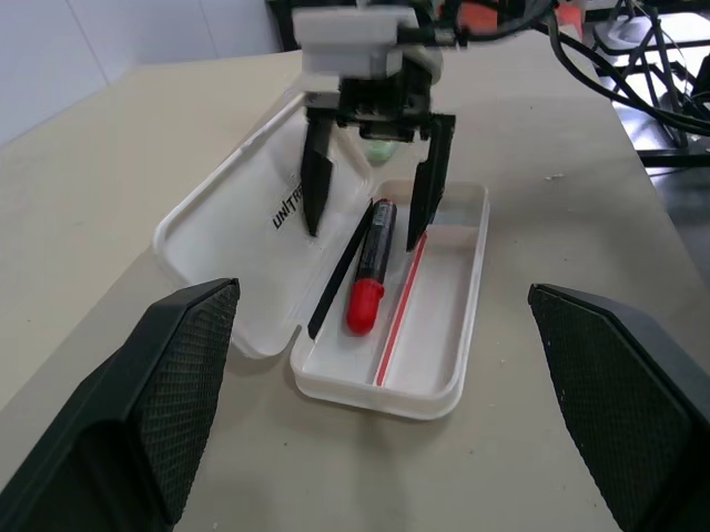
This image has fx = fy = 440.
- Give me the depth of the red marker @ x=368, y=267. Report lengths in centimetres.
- Somewhere near 26.5 cm.
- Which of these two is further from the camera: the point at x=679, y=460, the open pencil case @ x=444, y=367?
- Probably the open pencil case @ x=444, y=367.
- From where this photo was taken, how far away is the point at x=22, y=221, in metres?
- It's 0.414 m away.
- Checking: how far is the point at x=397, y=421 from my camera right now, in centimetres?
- 20.2 cm, roughly.
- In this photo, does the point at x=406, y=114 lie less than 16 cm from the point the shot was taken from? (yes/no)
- No
